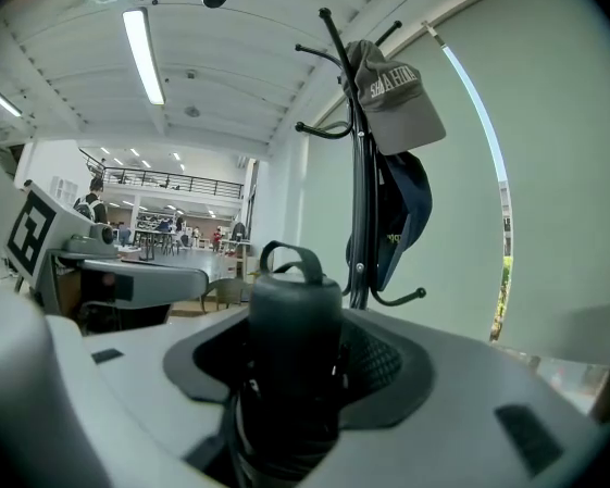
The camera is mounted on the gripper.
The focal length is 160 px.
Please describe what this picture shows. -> The picture is a wide-angle view past pale gripper parts and a dark object with a loop on top, showing a black stand with caps hanging on it beside a pale green surface, and a large, bright room with people and an upper level in the background.
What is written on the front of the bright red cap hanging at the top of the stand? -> The cap at the top of the stand is grey rather than bright red, and the light lettering on it appears to include the word "HINA".
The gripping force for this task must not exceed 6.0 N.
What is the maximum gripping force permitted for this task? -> The maximum permitted gripping force is 6.0 N.
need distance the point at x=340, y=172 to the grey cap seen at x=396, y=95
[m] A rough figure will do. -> 1.2 meters
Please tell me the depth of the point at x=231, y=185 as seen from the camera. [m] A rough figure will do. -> 3.6 meters
